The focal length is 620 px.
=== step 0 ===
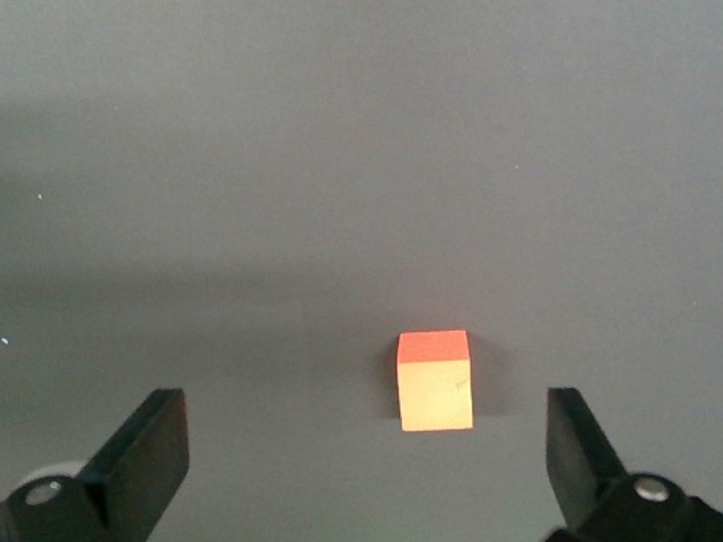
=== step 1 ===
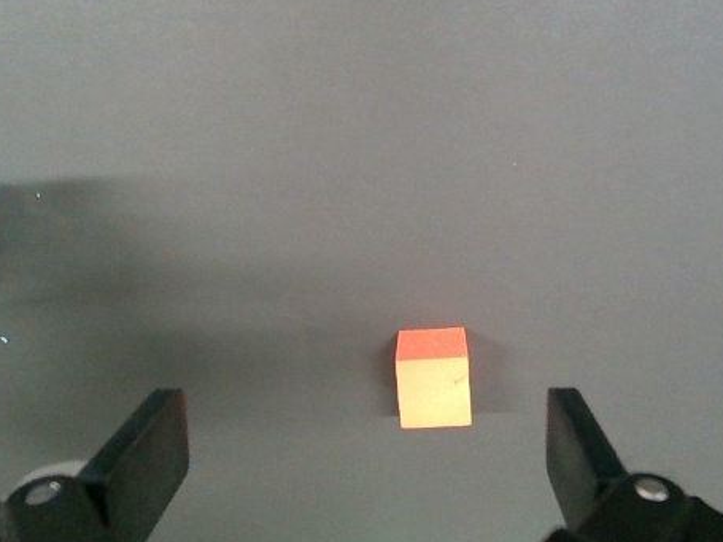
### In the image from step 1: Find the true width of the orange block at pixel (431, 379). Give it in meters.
0.061

